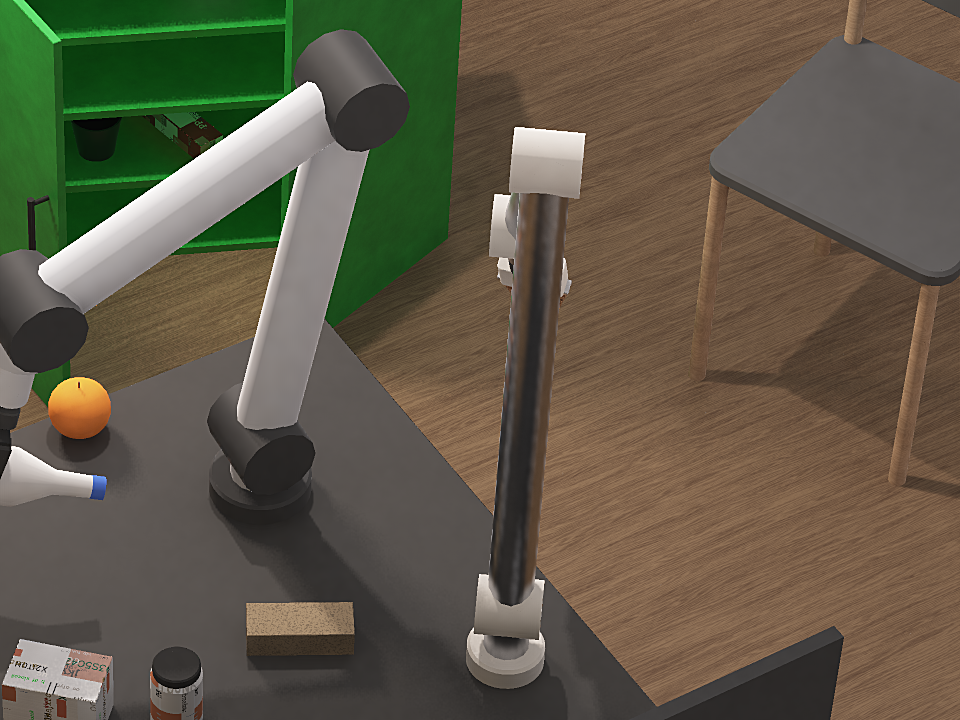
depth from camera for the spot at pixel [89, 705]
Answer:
~5.07 metres
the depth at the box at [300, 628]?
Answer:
~5.23 metres
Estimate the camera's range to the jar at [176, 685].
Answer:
~5.07 metres
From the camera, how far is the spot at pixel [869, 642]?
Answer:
~6.26 metres
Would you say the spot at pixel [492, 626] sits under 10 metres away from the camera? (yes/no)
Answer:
yes
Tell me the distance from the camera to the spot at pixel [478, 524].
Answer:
~5.44 metres
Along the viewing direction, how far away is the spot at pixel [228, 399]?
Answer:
~5.38 metres
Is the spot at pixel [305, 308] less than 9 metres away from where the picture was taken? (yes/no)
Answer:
yes
